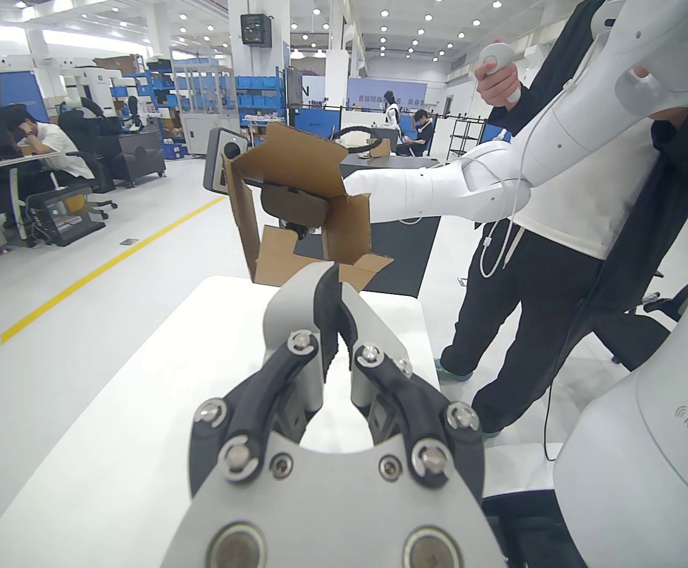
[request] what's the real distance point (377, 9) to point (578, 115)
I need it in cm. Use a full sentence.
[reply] The distance from point (377, 9) to point (578, 115) is 819 cm.
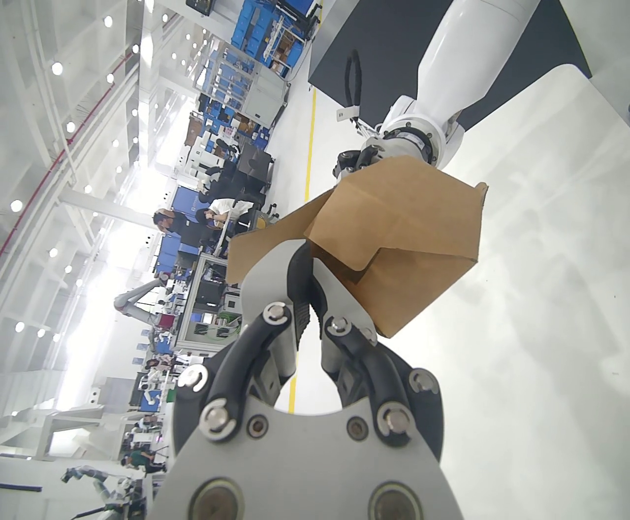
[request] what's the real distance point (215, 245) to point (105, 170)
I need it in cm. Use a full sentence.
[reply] The distance from point (215, 245) to point (105, 170) is 512 cm.
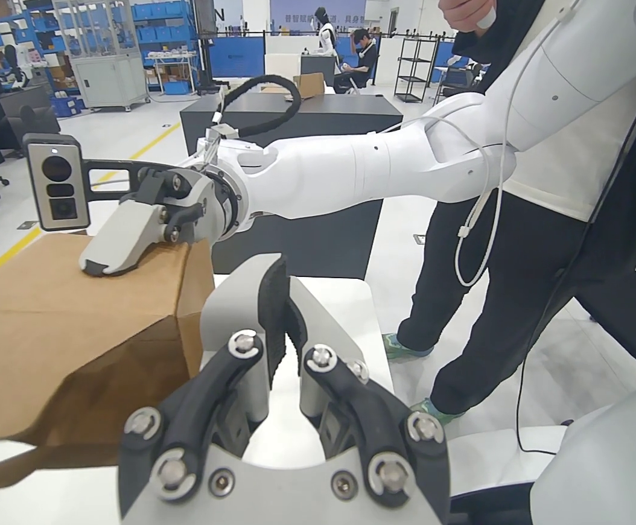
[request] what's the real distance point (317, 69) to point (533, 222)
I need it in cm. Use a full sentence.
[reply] The distance from point (317, 69) to point (533, 222) is 323 cm.
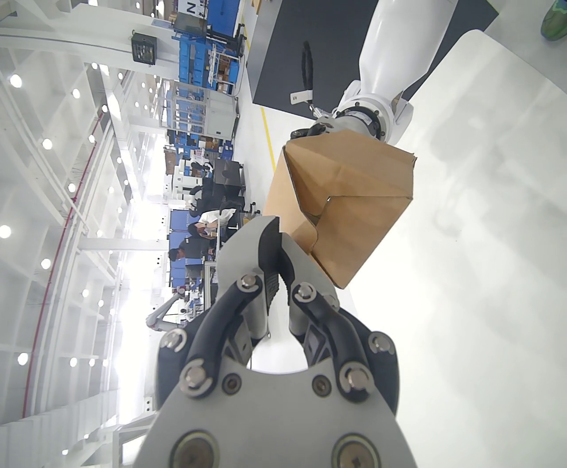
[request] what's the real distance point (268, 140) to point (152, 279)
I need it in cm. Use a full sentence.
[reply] The distance from point (268, 140) to point (152, 279) is 525 cm.
